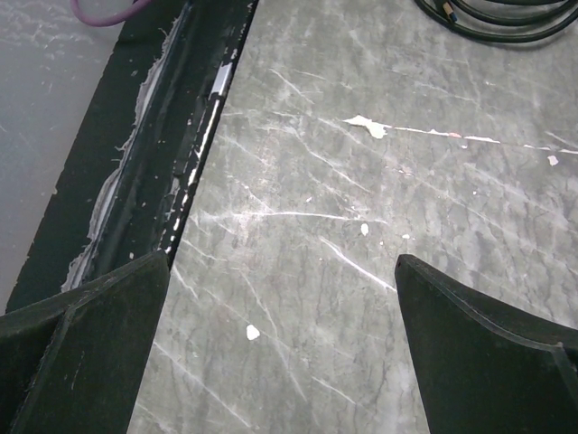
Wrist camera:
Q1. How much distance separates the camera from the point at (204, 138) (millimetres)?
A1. Around 323 mm.

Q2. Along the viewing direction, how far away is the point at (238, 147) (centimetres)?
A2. Around 31.6 cm.

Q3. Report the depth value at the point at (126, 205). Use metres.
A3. Around 0.313 m.

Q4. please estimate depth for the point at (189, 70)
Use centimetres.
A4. Around 34.5 cm.

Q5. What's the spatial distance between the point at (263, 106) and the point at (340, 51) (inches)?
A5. Around 3.2 in.

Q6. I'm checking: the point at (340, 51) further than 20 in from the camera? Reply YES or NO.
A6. NO.

